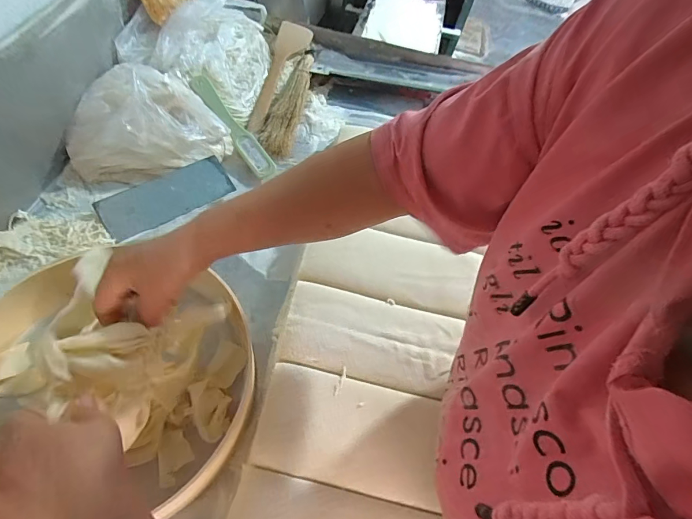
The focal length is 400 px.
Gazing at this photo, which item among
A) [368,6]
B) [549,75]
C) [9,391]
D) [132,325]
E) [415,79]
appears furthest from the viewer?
[368,6]

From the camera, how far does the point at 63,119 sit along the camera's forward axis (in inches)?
22.89

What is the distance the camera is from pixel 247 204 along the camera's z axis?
367 mm

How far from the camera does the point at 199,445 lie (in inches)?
16.52

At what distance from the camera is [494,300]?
29.7 centimetres

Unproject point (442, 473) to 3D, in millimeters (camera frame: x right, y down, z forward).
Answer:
(64, 145, 280)

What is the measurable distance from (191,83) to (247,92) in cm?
9.9

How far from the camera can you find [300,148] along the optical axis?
2.271 ft

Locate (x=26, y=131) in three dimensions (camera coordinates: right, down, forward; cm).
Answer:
(-47.0, -18.9, 54.5)

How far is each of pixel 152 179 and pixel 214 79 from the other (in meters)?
0.220

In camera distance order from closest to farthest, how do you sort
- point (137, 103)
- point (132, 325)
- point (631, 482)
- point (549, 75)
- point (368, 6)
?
point (631, 482), point (549, 75), point (132, 325), point (137, 103), point (368, 6)

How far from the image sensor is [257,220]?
0.365 metres

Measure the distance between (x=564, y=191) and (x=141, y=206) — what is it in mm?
543

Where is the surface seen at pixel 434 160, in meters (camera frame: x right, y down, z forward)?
(0.066, -0.077, 0.311)

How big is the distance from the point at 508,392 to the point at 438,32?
1835mm

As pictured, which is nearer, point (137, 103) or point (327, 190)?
point (327, 190)

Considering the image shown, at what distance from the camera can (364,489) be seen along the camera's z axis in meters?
0.393

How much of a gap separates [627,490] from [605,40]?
0.202 metres

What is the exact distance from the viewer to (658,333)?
0.161 m

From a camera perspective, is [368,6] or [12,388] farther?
[368,6]

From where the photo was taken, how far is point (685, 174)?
165mm

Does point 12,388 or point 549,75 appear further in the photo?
point 12,388

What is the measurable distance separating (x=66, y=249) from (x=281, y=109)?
0.403 m
